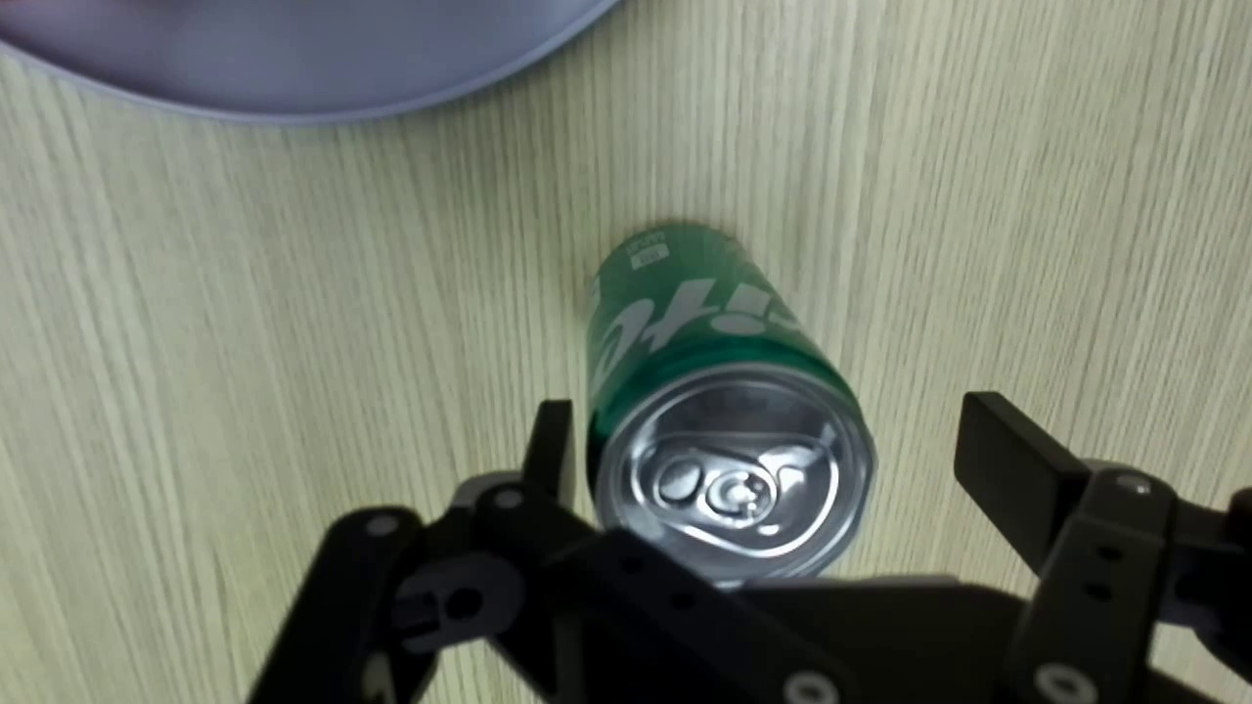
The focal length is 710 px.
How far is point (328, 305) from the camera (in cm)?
22.2
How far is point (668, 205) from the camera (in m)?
0.218
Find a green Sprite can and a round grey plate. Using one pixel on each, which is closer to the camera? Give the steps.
Green Sprite can: pixel (709, 323), depth ≈ 14.1 cm
Round grey plate: pixel (323, 59), depth ≈ 18.7 cm
Compare the depths: 14.1 < 18.7
Closer to the camera: green Sprite can
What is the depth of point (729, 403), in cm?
13.1
